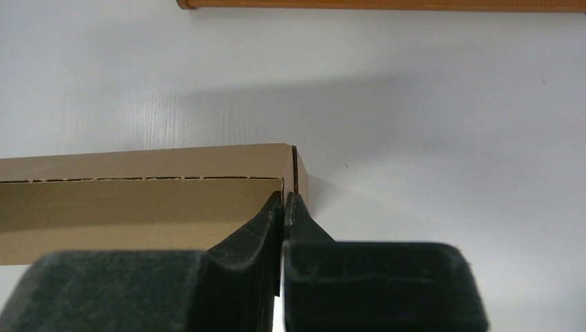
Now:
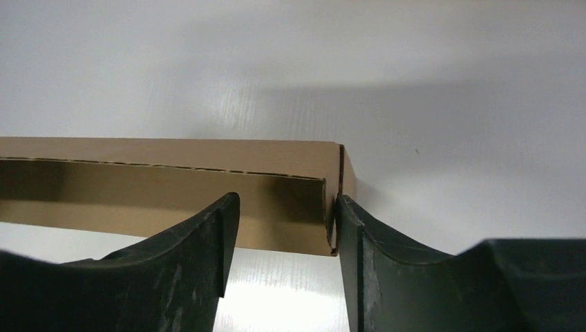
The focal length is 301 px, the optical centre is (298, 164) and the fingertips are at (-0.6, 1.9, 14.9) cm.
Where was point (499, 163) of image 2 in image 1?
[427, 152]
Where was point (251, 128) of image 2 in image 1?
[182, 138]
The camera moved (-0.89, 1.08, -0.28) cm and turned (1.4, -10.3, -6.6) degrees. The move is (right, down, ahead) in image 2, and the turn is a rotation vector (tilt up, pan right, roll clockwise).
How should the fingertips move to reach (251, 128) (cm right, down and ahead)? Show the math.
In image 1: (182, 138)
Lens distortion: small
Corrected for the turn = (182, 138) rotated by (-1.4, 10.3, 6.6) degrees = (244, 137)
Parallax in y = 137 − 128 = 9 px, too small to triangulate
Depth ≈ 37.2 cm
Right of the camera = (x − centre x) × depth ÷ focal length = (251 − 298) × 37.2 ÷ 301 = -5.8 cm
Down from the camera = (y − centre y) × depth ÷ focal length = (128 − 164) × 37.2 ÷ 301 = -4.4 cm
Offset = (right, down, depth) − fingertips = (-5.8, -4.4, 37.2) − (-0.6, 1.9, 14.9) = (-5.2, -6.3, 22.3) cm
Between the fingers? no
